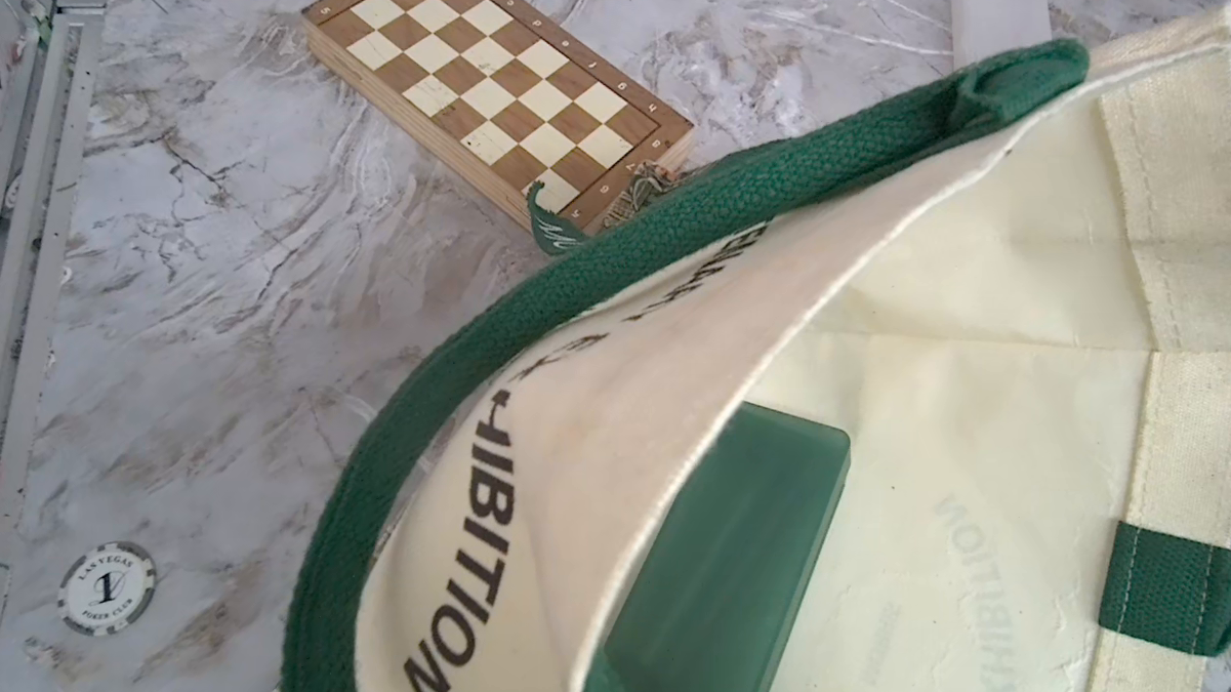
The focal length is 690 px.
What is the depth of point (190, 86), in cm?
44.5
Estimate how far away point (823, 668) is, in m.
0.298
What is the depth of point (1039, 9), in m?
0.591
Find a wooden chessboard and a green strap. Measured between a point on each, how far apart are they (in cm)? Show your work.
Wooden chessboard: at (467, 66), depth ≈ 44.2 cm
Green strap: at (1178, 596), depth ≈ 26.5 cm
Gap across the image ≈ 41.2 cm
Depth gap = 44.2 - 26.5 = 17.7 cm
Straight-line distance = sqrt(gap across the image^2 + depth gap^2) = sqrt(41.2^2 + 17.7^2) = 44.8 cm
